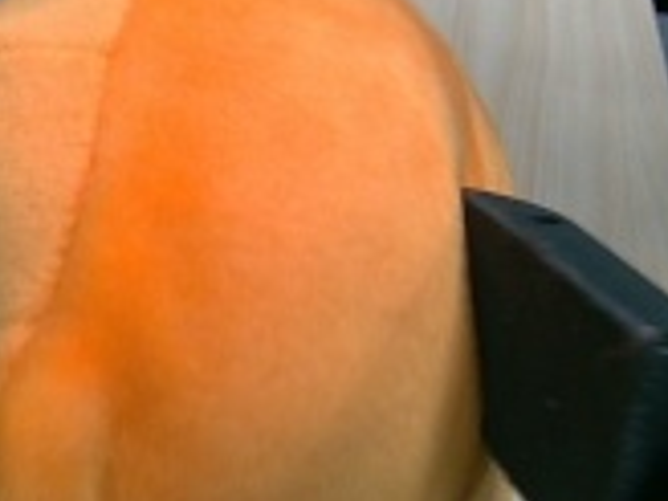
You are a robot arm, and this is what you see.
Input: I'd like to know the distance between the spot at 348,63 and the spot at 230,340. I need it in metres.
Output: Around 0.030 m.
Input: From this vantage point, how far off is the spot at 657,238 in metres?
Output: Around 0.293 m.
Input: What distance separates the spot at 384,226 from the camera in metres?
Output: Around 0.082 m.
